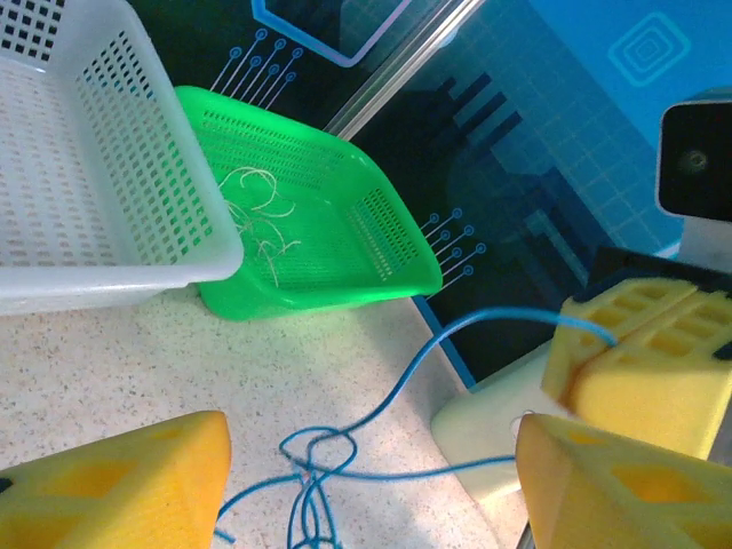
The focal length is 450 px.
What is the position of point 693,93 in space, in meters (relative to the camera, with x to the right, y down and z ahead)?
(0.428, -0.236, 0.574)

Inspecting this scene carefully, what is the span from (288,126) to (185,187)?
224mm

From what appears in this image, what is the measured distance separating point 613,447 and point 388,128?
2.643ft

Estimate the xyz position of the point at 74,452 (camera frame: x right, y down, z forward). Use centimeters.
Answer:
(-4.8, 2.9, 7.2)

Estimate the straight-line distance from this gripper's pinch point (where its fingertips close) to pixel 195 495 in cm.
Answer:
3.5

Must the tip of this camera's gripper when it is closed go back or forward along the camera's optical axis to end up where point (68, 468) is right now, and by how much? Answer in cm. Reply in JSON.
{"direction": "back", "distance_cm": 2.5}

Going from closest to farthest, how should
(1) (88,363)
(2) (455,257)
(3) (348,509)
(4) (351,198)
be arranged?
(1) (88,363), (3) (348,509), (4) (351,198), (2) (455,257)

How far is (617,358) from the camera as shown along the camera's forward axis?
0.119 metres

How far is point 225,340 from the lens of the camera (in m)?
0.426

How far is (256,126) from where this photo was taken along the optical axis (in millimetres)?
530

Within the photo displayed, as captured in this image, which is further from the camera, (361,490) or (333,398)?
(333,398)

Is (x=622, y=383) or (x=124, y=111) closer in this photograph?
(x=622, y=383)

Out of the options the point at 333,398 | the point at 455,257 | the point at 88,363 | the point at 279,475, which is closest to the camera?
the point at 88,363

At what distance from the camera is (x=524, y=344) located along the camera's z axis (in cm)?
71.7

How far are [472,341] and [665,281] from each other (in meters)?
0.625

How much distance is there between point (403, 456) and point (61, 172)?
17.77 inches

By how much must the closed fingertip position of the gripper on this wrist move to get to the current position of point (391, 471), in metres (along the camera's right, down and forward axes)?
(0.027, 0.182, 0.391)

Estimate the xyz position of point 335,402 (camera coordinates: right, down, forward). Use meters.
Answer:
(-0.033, 0.139, 0.485)

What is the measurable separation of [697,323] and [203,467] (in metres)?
0.137

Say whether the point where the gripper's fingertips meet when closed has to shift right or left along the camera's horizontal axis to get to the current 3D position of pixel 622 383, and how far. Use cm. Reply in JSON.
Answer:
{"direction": "right", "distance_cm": 6.5}

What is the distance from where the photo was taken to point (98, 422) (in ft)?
1.009

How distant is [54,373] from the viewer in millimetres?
305

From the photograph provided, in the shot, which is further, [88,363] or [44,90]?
[44,90]

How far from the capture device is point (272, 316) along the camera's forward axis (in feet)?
1.522

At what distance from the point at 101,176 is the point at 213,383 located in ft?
0.729

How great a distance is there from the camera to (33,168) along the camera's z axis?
376 mm

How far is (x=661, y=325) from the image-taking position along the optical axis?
0.130m
